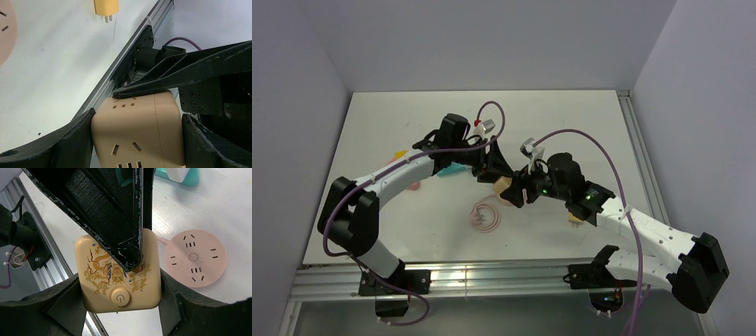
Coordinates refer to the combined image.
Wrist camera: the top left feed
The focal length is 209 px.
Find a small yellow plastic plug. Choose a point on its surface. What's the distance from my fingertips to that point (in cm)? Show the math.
Where the fingertips would meet: pixel (139, 116), depth ≈ 14.9 cm
Small yellow plastic plug: pixel (105, 1), depth ≈ 34.2 cm
Forward = object depth - fingertip depth = 34.2 - 14.9 = 19.3 cm
Right of the fingertips ≈ -6.4 cm
Down from the fingertips ≈ -16.6 cm
Straight-line distance = sqrt(forward^2 + right^2 + down^2) = sqrt(19.3^2 + (-6.4)^2 + (-16.6)^2) = 26.2 cm
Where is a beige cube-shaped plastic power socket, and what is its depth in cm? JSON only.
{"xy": [139, 149], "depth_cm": 13.0}
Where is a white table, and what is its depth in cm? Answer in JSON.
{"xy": [48, 69], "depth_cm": 29.8}
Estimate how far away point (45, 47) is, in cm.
28.4
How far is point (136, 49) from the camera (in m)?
0.511
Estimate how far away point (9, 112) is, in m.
0.258
